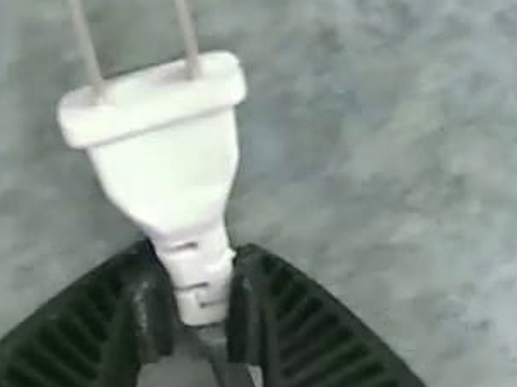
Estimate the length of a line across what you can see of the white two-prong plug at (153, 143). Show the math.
True size ≈ 2.2 cm
Edges: (63, 137), (238, 150)
Apparent size = √((238 − 63)² + (150 − 137)²) = 175 px
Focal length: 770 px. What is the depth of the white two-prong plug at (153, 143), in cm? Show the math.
Distance from the camera = focal length × true size / apparent size = 770 × 2.2 / 175 = 9.7 cm
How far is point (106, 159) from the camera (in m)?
0.097
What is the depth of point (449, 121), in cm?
12.8
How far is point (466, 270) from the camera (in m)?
0.138
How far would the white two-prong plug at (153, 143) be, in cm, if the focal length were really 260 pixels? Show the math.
Distance from the camera = focal length × true size / apparent size = 260 × 2.2 / 175 = 3.3 cm
